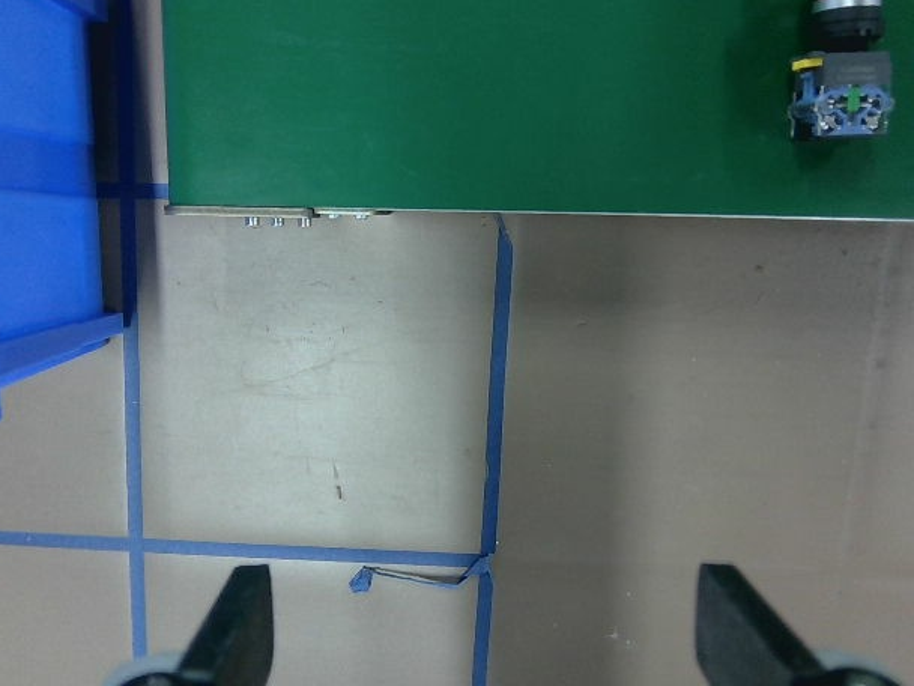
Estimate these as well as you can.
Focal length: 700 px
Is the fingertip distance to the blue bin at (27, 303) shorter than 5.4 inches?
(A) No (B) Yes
(A)
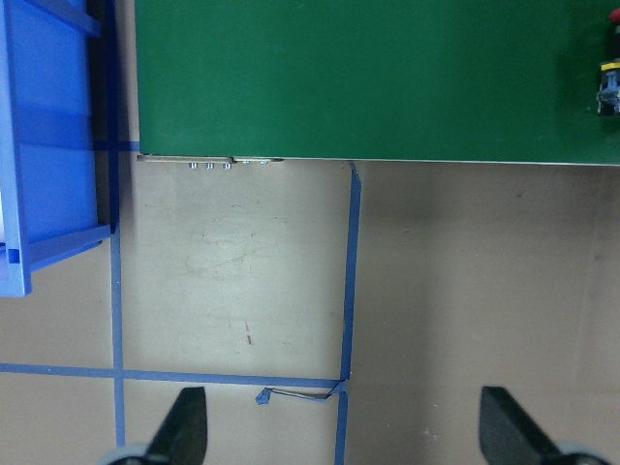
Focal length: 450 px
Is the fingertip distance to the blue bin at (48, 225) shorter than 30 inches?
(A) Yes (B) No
(A)
